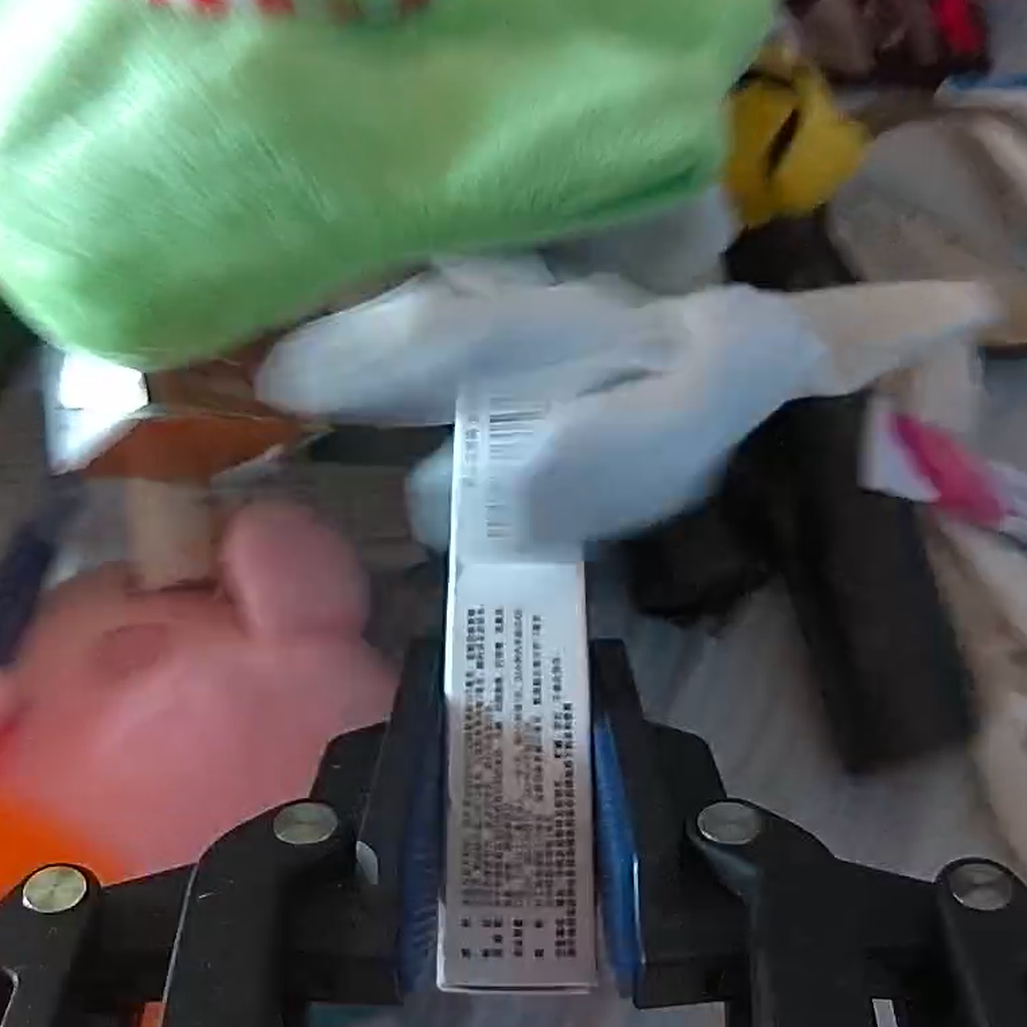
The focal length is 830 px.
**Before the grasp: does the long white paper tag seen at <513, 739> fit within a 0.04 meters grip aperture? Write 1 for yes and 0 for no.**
1

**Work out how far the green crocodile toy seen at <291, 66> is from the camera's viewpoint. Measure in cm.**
12

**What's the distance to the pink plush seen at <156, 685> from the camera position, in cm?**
13

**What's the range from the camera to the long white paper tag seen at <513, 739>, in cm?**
10

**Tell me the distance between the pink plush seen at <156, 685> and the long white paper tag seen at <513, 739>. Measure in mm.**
70

